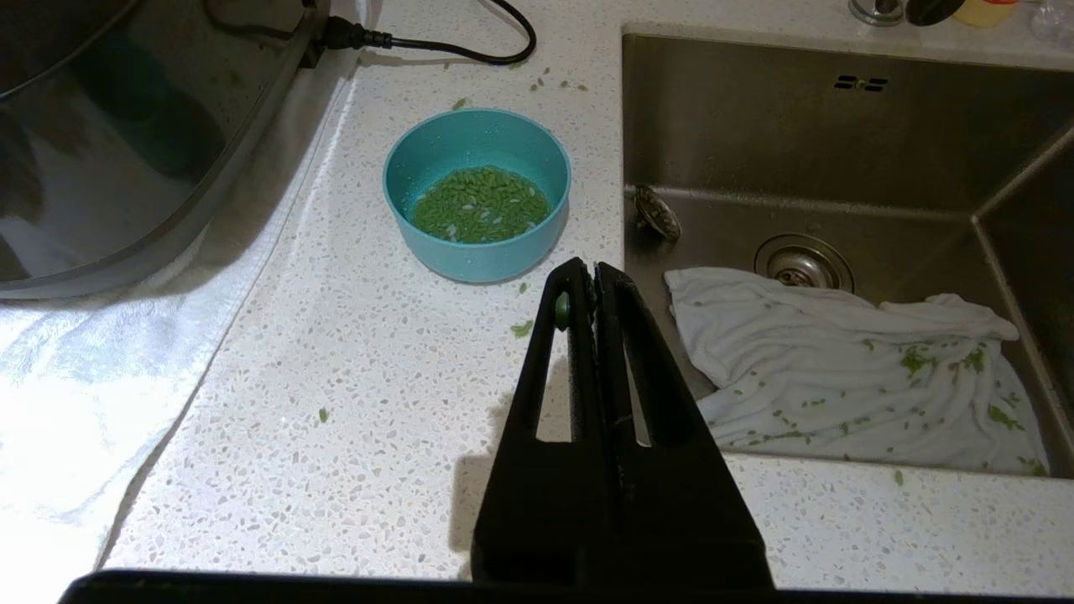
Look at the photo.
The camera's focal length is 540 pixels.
> How wide must the gripper open to fit around the teal bowl located at (467, 137)? Tell me briefly.
Probably around 0.104 meters.
> Which would the camera see as farther away: the white towel located at (852, 380) or the teal bowl located at (467, 137)? Tell me briefly.
Farther: the white towel
> How far would I have to move to get from the white towel located at (852, 380) to the teal bowl located at (467, 137) in a straight line? Tell me briefly.
0.404 meters
> What distance is the white cloth located at (106, 357) from the camera at? Tell me briefly.
Somewhere near 0.285 meters.
